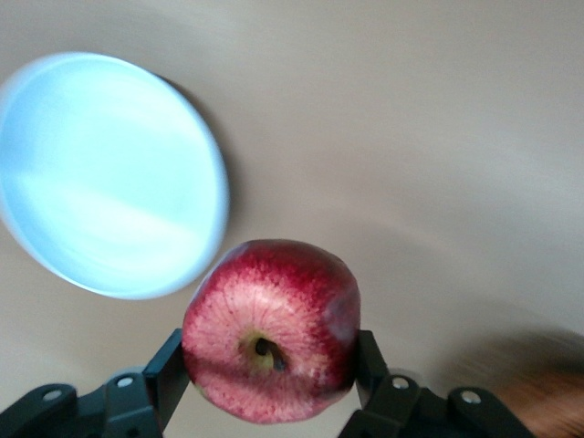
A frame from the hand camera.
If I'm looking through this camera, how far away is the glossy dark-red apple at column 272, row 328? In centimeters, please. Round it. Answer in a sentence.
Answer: Seen from the camera, the glossy dark-red apple at column 272, row 328 lies at a depth of 13 centimeters.
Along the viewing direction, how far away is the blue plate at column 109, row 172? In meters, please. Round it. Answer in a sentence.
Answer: In this image, the depth of the blue plate at column 109, row 172 is roughly 0.30 meters.
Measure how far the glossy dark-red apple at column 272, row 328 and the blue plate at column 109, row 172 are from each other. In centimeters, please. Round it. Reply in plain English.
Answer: Straight-line distance, the glossy dark-red apple at column 272, row 328 to the blue plate at column 109, row 172: 24 centimeters.
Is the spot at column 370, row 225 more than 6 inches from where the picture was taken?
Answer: Yep
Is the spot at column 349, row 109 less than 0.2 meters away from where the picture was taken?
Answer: Nope
